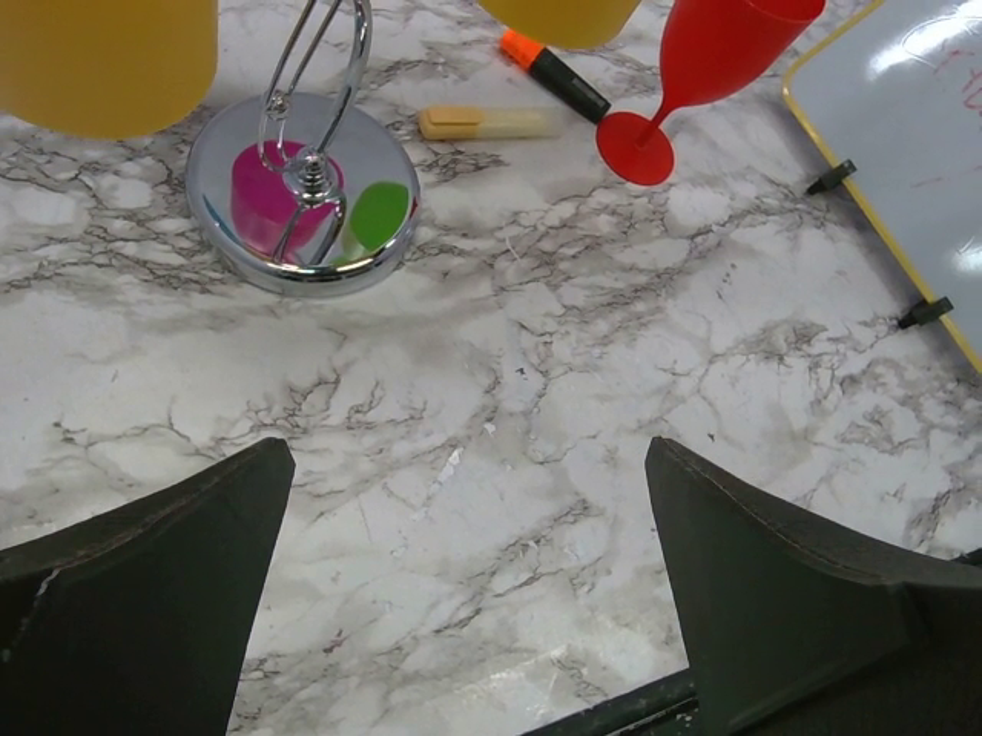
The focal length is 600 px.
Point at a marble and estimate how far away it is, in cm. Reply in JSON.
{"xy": [468, 583], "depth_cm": 35.4}
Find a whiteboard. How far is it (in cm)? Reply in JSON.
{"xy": [884, 95], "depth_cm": 53.3}
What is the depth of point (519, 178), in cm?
46.3
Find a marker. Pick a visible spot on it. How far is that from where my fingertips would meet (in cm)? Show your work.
Where the fingertips would meet: at (468, 451), depth ~ 14.9 cm
Marker: at (560, 75), depth ~ 49.2 cm
Ahead = object depth - fingertip depth = 49.2 - 14.9 = 34.3 cm
Right of the fingertips ~ 6.0 cm
Down from the fingertips ~ -26.5 cm
Total distance = sqrt(ahead**2 + right**2 + down**2) = sqrt(34.3**2 + 6.0**2 + (-26.5)**2) = 43.8 cm
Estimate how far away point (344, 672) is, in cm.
31.8
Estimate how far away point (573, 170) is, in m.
0.48
